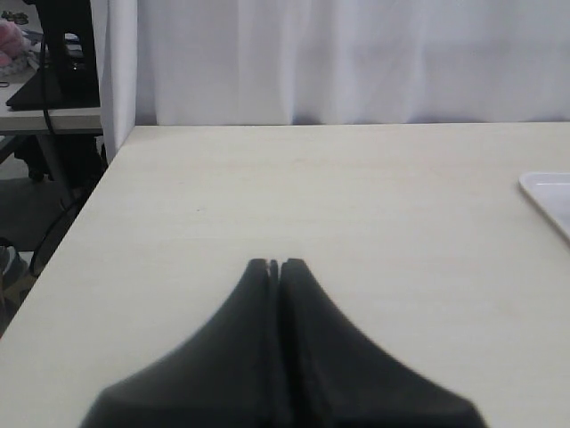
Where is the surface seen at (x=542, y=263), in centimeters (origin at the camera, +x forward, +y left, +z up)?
(41.5, -24.3, -6.5)

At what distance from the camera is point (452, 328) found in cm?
35.0

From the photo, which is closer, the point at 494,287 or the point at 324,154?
the point at 494,287

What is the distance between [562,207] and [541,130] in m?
0.214

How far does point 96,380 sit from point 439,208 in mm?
373

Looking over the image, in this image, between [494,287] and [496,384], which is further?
[494,287]

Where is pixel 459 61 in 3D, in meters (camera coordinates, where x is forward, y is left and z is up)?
(0.633, -0.252, 0.189)

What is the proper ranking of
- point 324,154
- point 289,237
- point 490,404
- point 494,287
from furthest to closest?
1. point 324,154
2. point 289,237
3. point 494,287
4. point 490,404

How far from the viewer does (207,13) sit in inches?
23.08

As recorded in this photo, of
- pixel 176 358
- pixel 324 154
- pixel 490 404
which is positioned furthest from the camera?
pixel 324 154

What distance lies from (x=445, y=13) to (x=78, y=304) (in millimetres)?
561

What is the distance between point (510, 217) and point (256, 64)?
380 millimetres

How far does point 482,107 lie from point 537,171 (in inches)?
6.21

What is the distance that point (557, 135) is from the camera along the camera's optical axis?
648mm

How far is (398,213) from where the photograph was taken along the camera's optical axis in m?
0.482

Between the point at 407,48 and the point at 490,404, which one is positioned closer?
the point at 490,404

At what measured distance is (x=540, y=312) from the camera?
14.33 inches

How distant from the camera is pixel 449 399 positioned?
0.193 feet

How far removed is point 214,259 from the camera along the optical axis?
41.9 cm

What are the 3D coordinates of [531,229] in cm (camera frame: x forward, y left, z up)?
(45.8, -25.7, -3.7)

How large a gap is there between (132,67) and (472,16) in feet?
1.538

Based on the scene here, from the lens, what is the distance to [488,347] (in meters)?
0.335

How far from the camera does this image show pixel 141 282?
1.296 feet
